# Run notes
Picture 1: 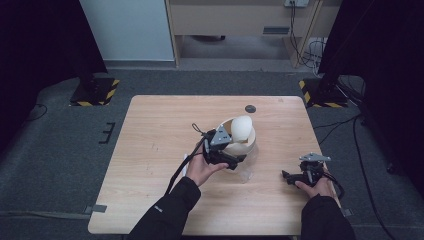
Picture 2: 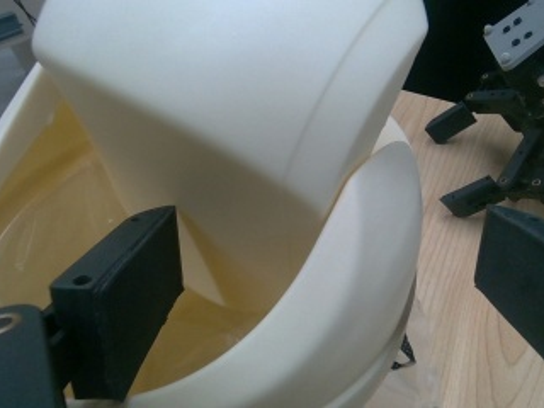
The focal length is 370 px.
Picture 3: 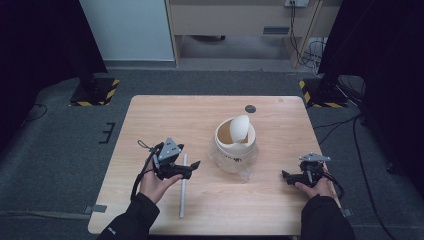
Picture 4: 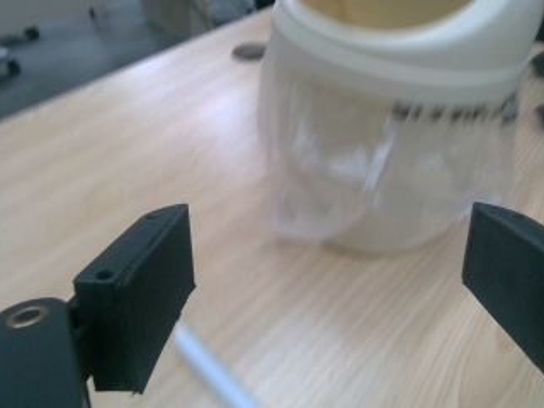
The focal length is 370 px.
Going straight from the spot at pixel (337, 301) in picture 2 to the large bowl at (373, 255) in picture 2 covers 0.012 metres.
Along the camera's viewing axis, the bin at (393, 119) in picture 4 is 0.164 metres out.
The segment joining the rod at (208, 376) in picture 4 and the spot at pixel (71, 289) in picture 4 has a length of 0.115 metres.
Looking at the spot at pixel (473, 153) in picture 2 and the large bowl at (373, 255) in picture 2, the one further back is the spot at pixel (473, 153) in picture 2.
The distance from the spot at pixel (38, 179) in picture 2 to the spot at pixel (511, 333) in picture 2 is 0.261 metres.
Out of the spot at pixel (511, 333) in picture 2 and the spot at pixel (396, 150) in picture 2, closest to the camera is the spot at pixel (396, 150) in picture 2.
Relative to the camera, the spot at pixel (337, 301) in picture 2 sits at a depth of 0.071 metres.
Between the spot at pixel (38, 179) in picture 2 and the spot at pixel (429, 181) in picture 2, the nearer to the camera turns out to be the spot at pixel (38, 179) in picture 2.
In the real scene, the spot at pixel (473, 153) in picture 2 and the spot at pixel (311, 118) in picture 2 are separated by 0.328 metres, point to point.
